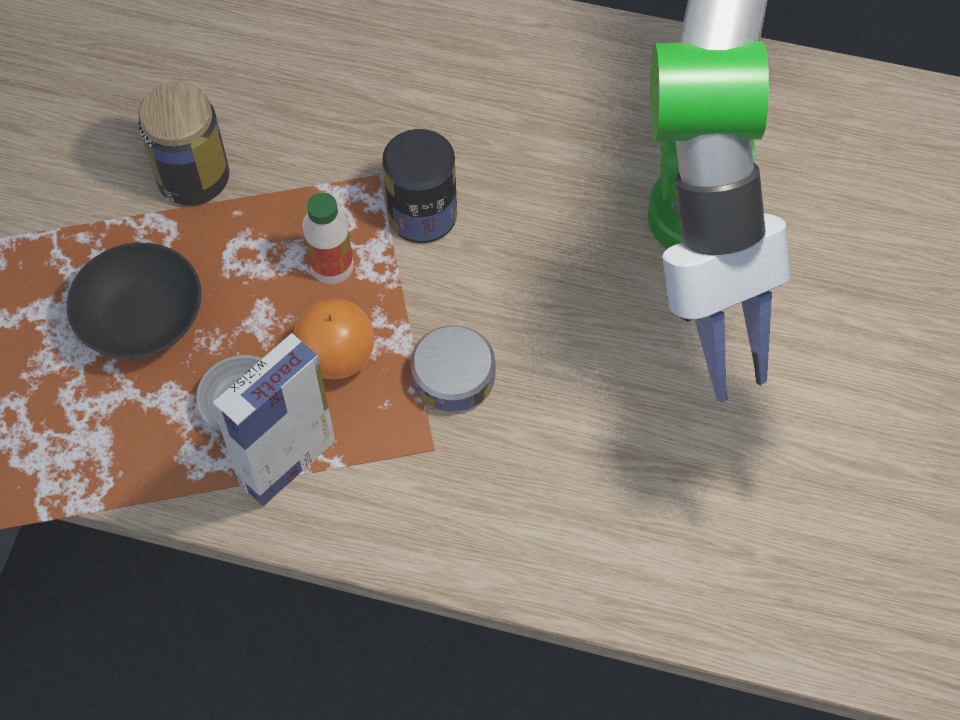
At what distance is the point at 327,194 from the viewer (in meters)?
1.66

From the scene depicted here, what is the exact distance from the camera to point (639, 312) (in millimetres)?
1723

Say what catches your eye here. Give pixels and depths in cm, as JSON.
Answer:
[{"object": "bottle", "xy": [327, 239], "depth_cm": 167.0}, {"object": "bowl", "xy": [134, 300], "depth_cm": 173.1}]

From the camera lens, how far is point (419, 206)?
5.581ft

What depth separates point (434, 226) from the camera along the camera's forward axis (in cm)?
173.9

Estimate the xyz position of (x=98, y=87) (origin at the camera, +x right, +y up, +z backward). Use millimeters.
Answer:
(-430, 307, -1871)

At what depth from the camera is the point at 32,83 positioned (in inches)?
73.83

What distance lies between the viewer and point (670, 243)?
1.74m

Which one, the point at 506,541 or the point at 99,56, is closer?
the point at 506,541

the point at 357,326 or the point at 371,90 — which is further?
the point at 371,90

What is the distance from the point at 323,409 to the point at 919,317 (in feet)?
2.05

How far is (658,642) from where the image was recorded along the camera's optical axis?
155.2cm

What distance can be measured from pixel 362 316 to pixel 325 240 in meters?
0.09

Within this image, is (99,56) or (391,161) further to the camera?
(99,56)

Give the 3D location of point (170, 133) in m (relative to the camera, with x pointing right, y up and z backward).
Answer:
(-0.314, 0.230, -1.687)

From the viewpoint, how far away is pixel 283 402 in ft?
4.94

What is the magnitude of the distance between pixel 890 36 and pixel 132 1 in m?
1.65

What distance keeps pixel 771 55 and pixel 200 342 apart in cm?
72.0
